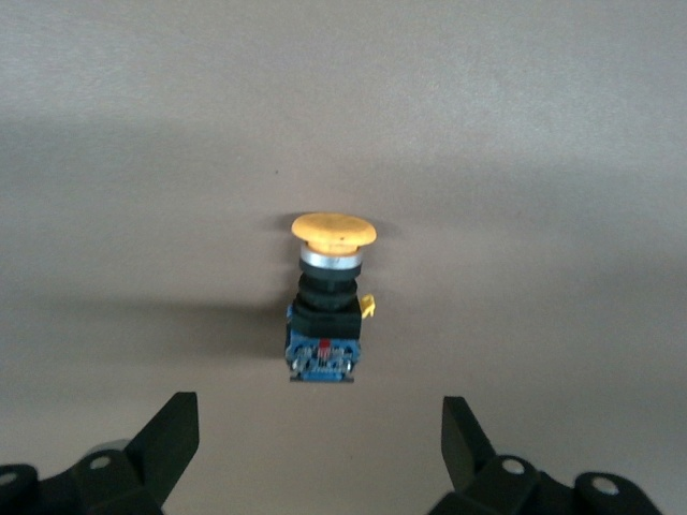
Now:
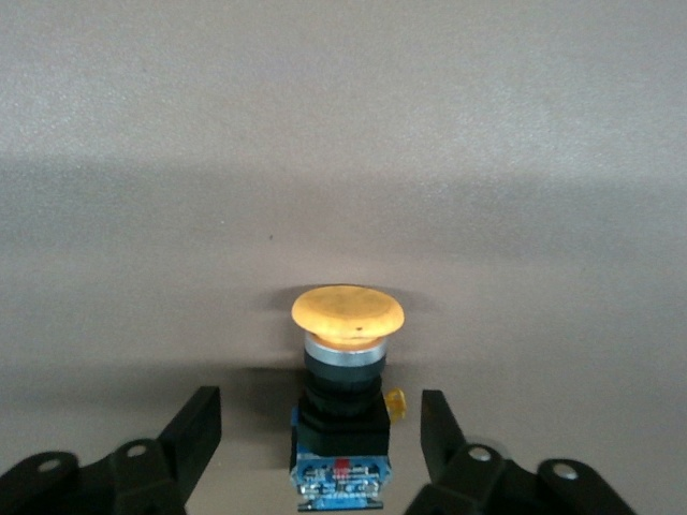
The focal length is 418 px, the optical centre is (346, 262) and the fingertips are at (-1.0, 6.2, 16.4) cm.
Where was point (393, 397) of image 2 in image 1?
[365, 300]
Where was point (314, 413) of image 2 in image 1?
[304, 305]
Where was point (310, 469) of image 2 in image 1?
[300, 348]
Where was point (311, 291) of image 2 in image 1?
[307, 215]
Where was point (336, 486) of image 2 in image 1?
[319, 362]
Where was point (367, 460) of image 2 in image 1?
[344, 343]
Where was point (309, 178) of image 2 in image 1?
[309, 127]
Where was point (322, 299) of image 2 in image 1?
[315, 220]
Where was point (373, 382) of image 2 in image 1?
[350, 284]
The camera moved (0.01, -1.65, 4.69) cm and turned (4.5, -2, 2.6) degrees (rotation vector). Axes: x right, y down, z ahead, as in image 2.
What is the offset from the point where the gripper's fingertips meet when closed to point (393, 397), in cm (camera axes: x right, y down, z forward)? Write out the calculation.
In image 1: (365, 300)
Lens distortion: small
Without the rotation = (365, 300) rotated by (-4.5, 2, -2.6) degrees = (382, 332)
Parallax in y = 332 - 397 = -65 px
Pixels from centre = 332 - 262 = 70 px
Depth = (focal length × move down - pixels from centre × move ahead) / parallax = (418 × (-1.65) - 70 × 4.69) / (-65) = (-689.7 - 328.3) / (-65) = -1018 / (-65) = 15.7 cm
Right of the camera = (x - centre x) × depth / focal length = (393 - 346) × 15.7 / 418 = 1.8 cm
Down from the camera = (y - centre y) × depth / focal length = (397 - 262) × 15.7 / 418 = 5.1 cm
Offset = (right, down, depth) - fingertips = (1.8, 5.1, 15.7) - (-1.0, 6.2, 16.4) = (2.8, -1.1, -0.7) cm
Would closing now pinch that exact spot? maybe
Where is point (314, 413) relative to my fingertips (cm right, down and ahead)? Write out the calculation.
In image 1: (304, 305)
Lens distortion: small
Without the rotation = (304, 305) rotated by (-4.5, 2, -2.6) degrees = (321, 340)
Parallax in y = 340 - 413 = -73 px
Pixels from centre = 340 - 262 = 78 px
Depth = (focal length × move down - pixels from centre × move ahead) / parallax = (418 × (-1.65) - 78 × 4.69) / (-73) = (-689.7 - 365.82) / (-73) = -1055.52 / (-73) = 14.5 cm
Right of the camera = (x - centre x) × depth / focal length = (314 - 346) × 14.5 / 418 = -1.1 cm
Down from the camera = (y - centre y) × depth / focal length = (413 - 262) × 14.5 / 418 = 5.2 cm
Offset = (right, down, depth) - fingertips = (-1.1, 5.2, 14.5) - (-1.0, 6.2, 16.4) = (-0.1, -1.0, -1.9) cm
Would closing now pinch that exact spot? maybe
